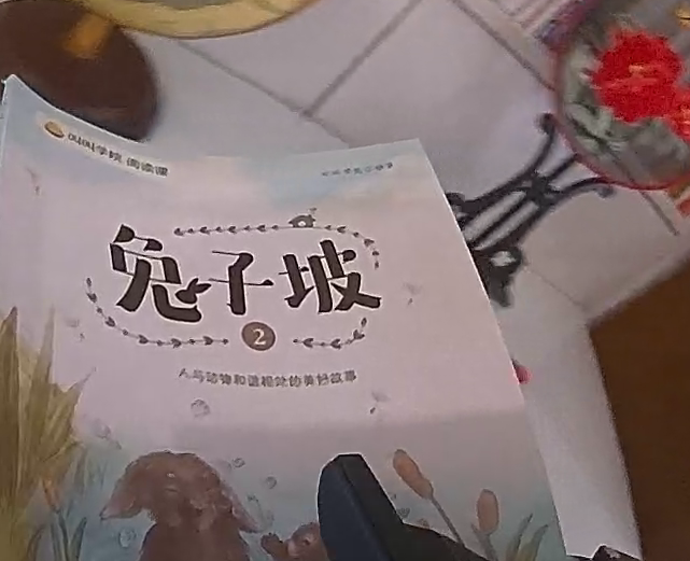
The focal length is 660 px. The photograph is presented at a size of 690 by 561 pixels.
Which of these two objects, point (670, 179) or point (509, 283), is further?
point (509, 283)

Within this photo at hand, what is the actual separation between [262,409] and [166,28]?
0.725 ft

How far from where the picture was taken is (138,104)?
39.8 centimetres

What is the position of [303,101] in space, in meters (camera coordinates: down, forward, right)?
(-0.158, 0.576, -0.033)

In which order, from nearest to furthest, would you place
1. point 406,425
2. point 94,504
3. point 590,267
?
point 94,504 → point 406,425 → point 590,267

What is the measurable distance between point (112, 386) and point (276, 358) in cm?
5.3

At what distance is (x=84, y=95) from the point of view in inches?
14.38

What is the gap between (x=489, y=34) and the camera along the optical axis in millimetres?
544

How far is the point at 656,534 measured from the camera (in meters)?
0.647

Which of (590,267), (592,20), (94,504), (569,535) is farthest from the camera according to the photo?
(590,267)

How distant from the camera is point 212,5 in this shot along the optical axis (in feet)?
0.955

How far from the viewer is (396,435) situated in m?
0.189

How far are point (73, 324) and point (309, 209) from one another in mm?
99

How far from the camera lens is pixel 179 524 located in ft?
0.461

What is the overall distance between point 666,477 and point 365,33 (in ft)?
1.858

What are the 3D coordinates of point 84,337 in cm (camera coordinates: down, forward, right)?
(1.4, 15.1, -6.3)

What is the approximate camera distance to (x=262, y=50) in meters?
0.530

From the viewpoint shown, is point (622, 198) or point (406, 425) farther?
point (622, 198)

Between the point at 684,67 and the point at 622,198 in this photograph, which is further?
the point at 622,198

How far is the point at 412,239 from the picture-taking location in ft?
0.761

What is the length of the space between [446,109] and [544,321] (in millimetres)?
273

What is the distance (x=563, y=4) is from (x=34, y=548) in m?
0.625

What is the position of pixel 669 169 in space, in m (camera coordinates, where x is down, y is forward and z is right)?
(-0.098, 0.554, 0.307)
